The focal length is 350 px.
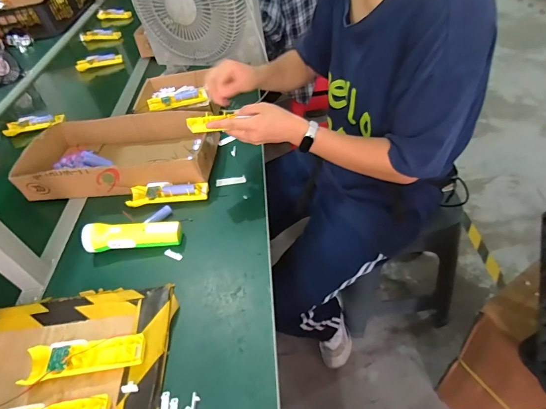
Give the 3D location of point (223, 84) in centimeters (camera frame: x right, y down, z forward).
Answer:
(-9.6, -22.9, 71.6)

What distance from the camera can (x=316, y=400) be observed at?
43.13 inches

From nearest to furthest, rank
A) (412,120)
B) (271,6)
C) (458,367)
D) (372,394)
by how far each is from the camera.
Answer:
(412,120) → (458,367) → (372,394) → (271,6)

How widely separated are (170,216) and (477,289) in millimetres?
1186

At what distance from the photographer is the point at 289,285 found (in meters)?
0.92

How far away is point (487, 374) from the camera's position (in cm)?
79.8

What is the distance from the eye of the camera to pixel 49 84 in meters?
1.90

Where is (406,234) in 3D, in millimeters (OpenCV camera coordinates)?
(317, 74, 826)

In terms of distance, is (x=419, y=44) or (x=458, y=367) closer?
(x=419, y=44)

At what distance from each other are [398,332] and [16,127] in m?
1.38

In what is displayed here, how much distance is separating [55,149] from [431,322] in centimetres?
127.5

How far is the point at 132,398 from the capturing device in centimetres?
44.8

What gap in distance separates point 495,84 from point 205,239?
2.44 metres

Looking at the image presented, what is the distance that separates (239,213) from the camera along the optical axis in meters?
0.70

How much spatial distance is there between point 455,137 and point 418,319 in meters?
0.82

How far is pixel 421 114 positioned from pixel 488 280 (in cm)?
102.8

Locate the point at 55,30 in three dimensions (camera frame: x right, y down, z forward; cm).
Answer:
(-102.5, -81.4, 179.2)

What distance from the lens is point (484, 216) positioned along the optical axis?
1537 mm

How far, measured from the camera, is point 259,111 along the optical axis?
66.2 cm

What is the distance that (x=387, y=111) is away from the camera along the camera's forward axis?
64.6 cm

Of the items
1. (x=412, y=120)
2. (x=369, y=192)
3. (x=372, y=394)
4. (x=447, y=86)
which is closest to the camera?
(x=447, y=86)

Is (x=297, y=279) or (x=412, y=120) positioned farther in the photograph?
(x=297, y=279)
